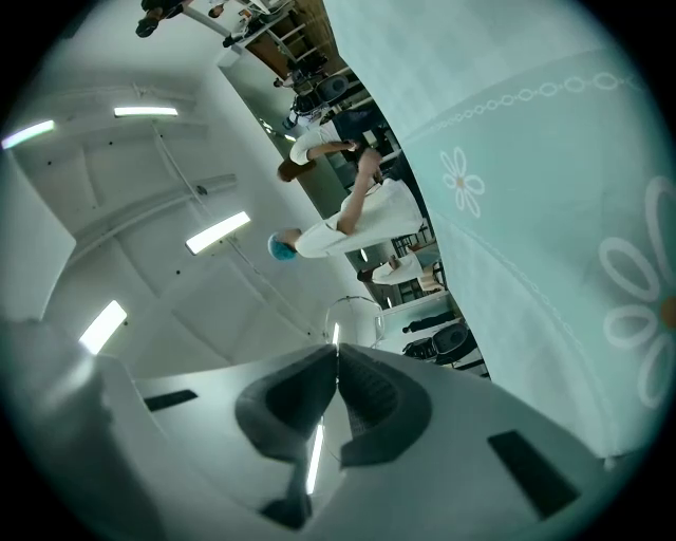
How far away does the surface at (415, 286) sit from the point where this was shot (feet)? Answer in JSON.
Answer:
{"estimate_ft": 15.4}
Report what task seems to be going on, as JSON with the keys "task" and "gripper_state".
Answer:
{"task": "unclear; the gripper is held near a cloth-covered table with nothing visibly grasped", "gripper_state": "empty"}
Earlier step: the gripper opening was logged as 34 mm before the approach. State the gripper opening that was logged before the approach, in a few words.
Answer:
34 mm
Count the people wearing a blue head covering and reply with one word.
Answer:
One
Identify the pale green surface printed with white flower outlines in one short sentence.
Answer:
It looks like a tablecloth with a floral pattern.
Of the surface at (284, 217) and the lens located at (354, 314), is the latter farther from the camera? Answer in JSON.
Answer:
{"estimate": true}
